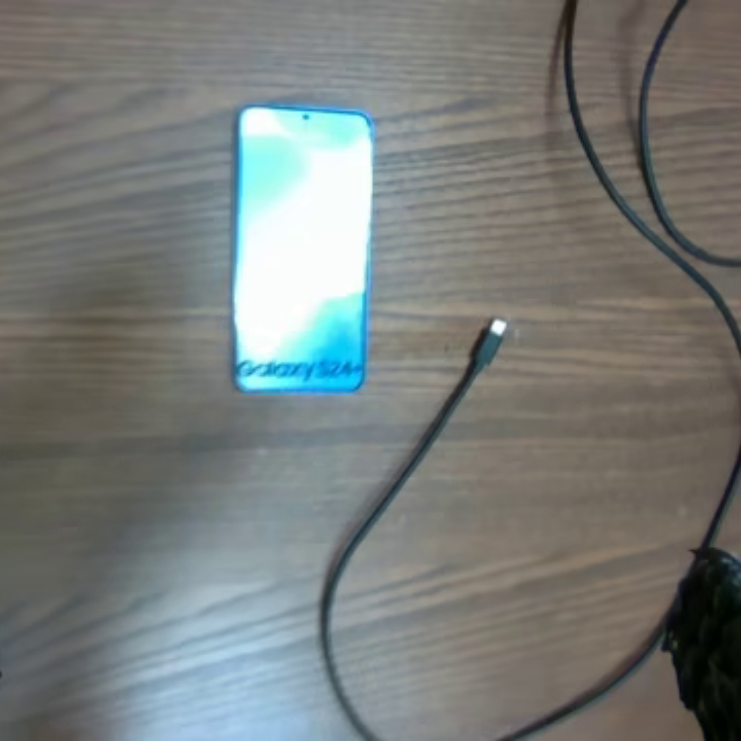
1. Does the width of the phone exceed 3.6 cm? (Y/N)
Y.
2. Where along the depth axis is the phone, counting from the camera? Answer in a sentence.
It's roughly 36.9 cm from the lens.
